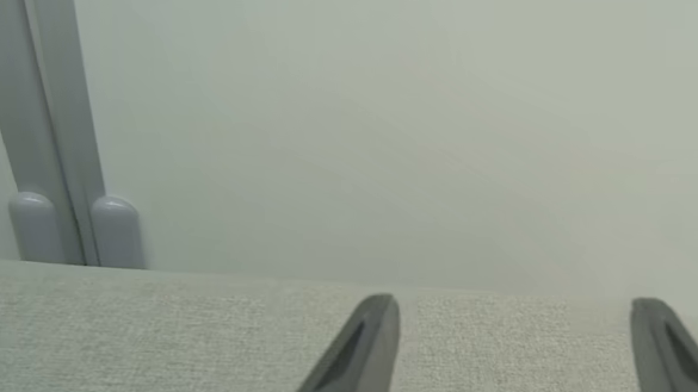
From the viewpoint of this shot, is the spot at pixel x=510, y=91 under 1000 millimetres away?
Yes.
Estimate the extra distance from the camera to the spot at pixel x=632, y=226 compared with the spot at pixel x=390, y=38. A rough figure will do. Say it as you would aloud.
Ninety-three millimetres.
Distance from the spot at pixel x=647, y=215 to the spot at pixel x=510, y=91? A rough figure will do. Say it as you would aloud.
Two hundred thirty-two millimetres.
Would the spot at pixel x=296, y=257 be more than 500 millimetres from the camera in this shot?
Yes.
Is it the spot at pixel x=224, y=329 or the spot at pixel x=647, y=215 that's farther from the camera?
The spot at pixel x=647, y=215.
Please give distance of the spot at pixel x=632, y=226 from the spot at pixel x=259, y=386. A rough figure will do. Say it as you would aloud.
Five hundred sixteen millimetres.
